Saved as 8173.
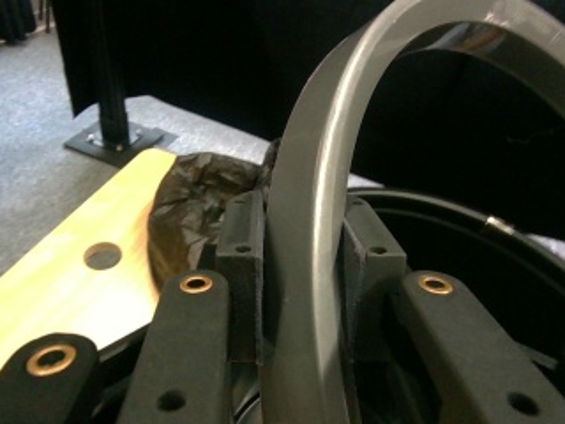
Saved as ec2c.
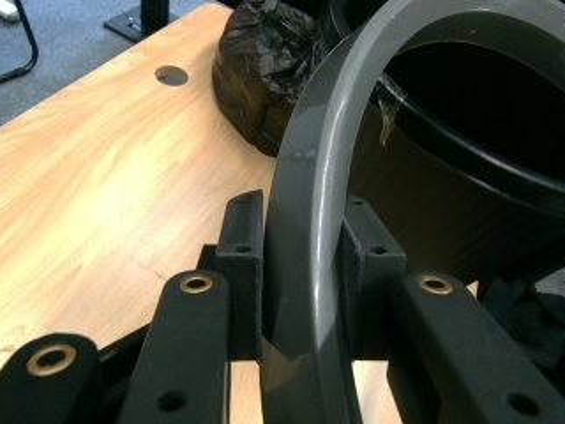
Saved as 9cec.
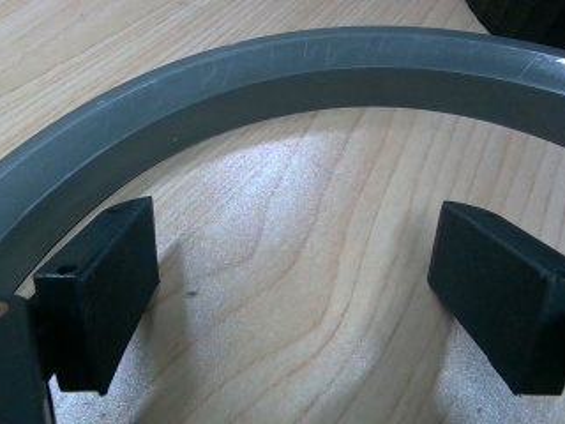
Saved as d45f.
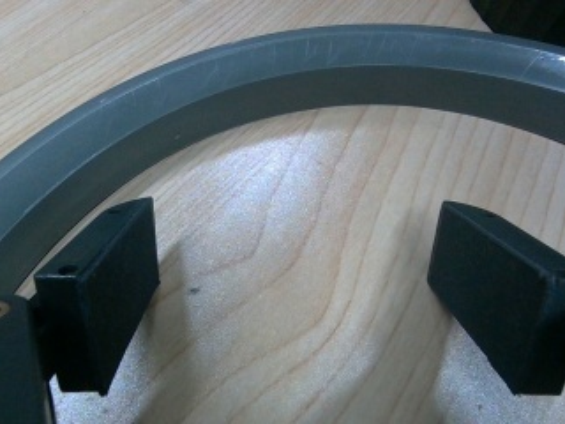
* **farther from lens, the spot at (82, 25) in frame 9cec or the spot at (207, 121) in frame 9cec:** The spot at (82, 25) in frame 9cec
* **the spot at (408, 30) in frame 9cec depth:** 12 centimetres
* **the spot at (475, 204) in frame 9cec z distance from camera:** 12 centimetres
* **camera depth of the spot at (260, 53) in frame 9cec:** 11 centimetres
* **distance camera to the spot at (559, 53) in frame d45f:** 12 centimetres
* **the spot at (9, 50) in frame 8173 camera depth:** 202 centimetres
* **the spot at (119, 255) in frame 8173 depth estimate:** 51 centimetres
